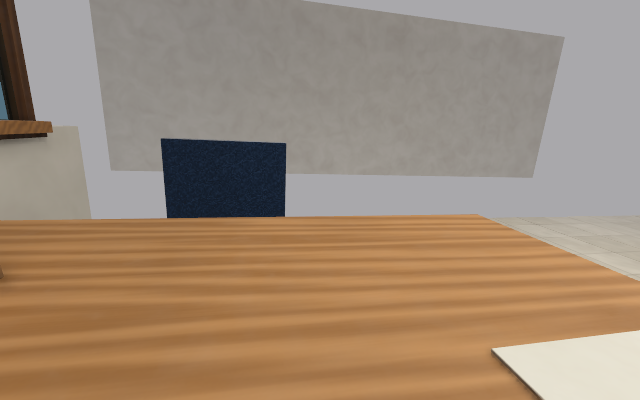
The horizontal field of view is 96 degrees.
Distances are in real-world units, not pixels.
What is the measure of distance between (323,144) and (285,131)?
876mm

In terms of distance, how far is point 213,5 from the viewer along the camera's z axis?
17.552 ft

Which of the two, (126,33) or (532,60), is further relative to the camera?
(532,60)

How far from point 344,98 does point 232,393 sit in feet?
21.164

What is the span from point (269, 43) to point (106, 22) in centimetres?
283.6

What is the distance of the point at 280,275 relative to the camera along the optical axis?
0.475 metres

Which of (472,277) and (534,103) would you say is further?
(534,103)

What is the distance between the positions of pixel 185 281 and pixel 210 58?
614.7 centimetres

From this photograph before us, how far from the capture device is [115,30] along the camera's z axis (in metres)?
5.154

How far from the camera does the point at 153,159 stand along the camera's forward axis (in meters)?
5.794

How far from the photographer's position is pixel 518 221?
3627mm

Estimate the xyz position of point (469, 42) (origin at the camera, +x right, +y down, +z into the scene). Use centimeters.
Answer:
(334.6, -352.5, 646.9)

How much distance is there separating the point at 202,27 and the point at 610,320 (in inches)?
258.94

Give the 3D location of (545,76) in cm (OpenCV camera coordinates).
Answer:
(549.8, -301.1, 704.7)

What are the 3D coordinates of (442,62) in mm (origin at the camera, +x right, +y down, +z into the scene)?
(2738, -3073, 6461)

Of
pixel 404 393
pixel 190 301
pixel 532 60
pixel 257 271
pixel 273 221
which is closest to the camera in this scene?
pixel 404 393

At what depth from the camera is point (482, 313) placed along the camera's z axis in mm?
401

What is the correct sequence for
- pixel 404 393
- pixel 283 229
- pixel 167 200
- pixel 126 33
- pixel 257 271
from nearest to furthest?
pixel 404 393, pixel 257 271, pixel 283 229, pixel 167 200, pixel 126 33

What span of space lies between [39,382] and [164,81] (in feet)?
20.886

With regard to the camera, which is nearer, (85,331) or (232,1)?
(85,331)

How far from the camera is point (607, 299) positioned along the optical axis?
17.81 inches

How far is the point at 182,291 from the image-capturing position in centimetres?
41.7

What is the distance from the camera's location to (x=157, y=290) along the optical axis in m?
0.416
